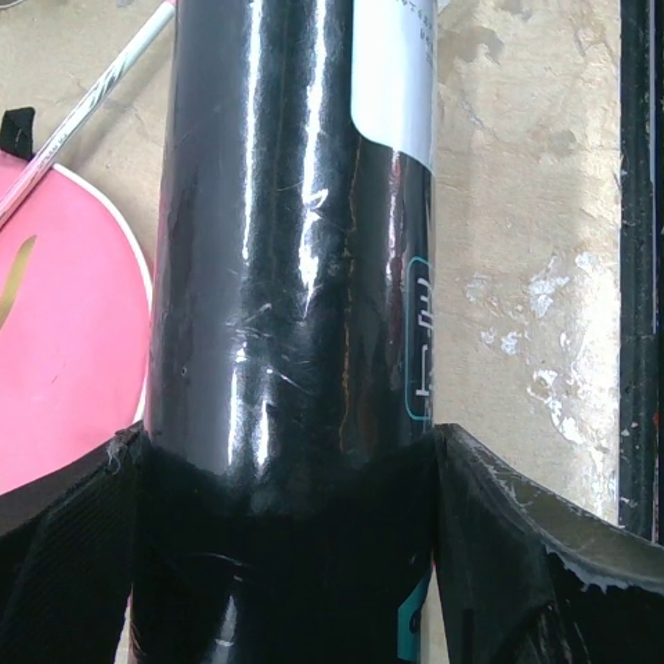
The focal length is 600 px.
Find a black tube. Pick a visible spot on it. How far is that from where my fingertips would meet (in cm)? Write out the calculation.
Where the fingertips would meet: pixel (304, 438), depth ≈ 14.8 cm
Black tube: pixel (284, 560), depth ≈ 10.3 cm
Forward = object depth - fingertip depth = 10.3 - 14.8 = -4.5 cm
Right of the fingertips ≈ -0.1 cm
Down from the fingertips ≈ 1.4 cm
Total distance = √(forward² + right² + down²) = √((-4.5)² + (-0.1)² + 1.4²) = 4.7 cm
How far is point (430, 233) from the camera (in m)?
0.127
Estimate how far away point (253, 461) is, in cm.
10.4
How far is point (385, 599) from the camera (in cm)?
10.9
